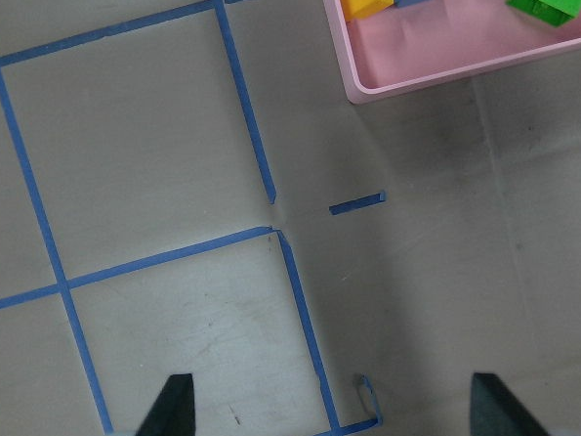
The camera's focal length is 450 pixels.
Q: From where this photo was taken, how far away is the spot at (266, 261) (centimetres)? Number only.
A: 48.8
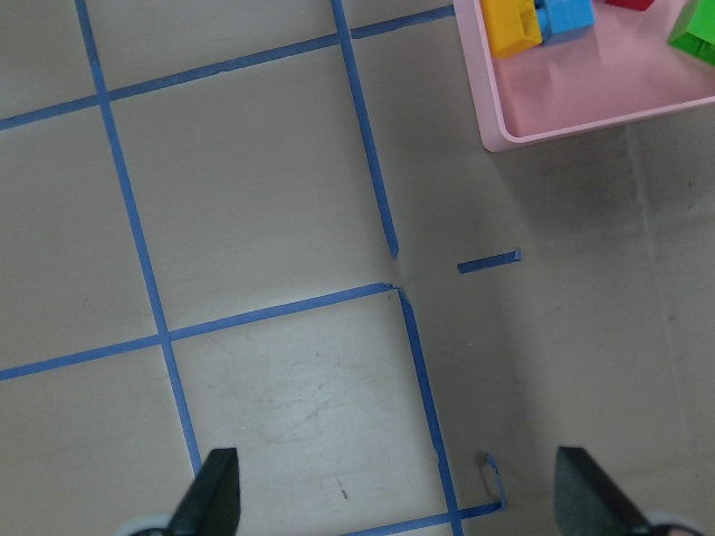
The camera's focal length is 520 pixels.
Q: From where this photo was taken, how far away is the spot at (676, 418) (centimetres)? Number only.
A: 50.2
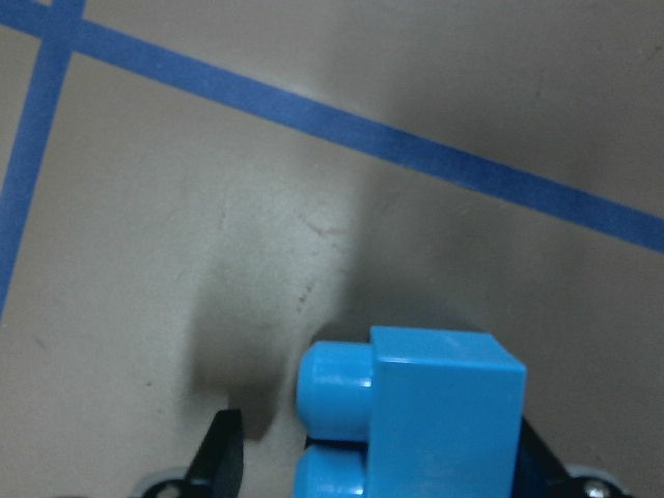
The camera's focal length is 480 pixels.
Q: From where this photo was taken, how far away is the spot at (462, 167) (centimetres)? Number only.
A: 14.6
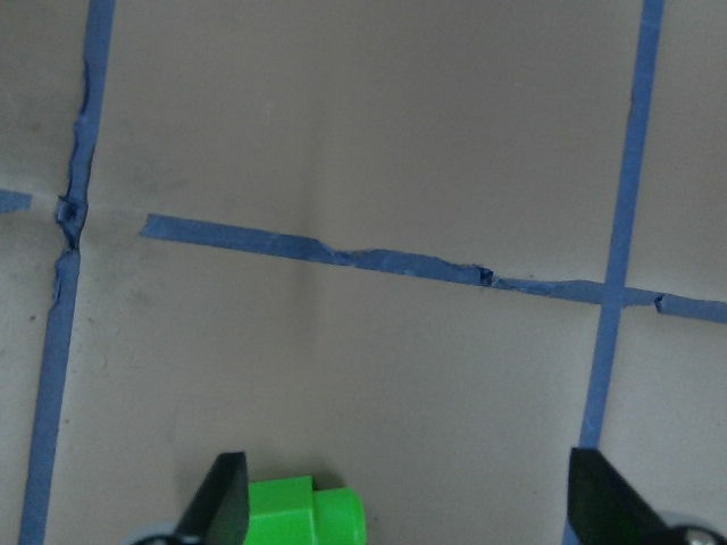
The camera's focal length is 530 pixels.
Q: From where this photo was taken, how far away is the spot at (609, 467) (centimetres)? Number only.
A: 13.2
